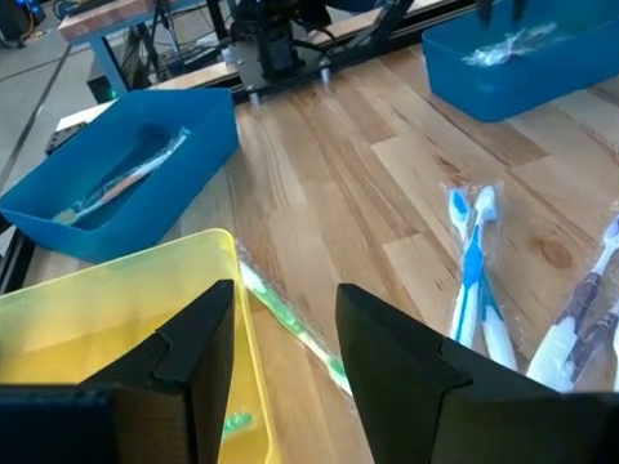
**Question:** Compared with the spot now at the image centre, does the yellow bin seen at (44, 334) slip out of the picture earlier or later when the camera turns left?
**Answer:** later

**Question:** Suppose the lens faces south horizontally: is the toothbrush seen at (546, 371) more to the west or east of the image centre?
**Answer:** west

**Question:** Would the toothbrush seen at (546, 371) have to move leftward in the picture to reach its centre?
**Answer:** yes

